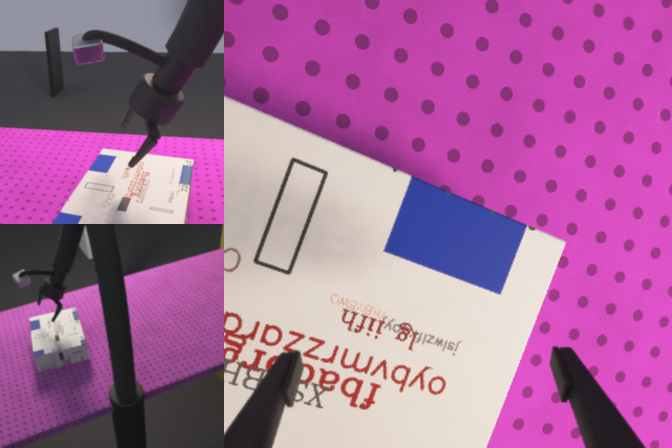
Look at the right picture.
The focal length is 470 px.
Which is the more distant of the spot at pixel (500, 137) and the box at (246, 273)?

the spot at pixel (500, 137)

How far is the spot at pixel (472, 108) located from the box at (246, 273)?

approx. 14 cm

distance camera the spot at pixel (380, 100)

approx. 24 cm

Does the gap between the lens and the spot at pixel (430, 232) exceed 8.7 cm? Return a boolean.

true

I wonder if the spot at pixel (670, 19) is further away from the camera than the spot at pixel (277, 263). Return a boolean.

true

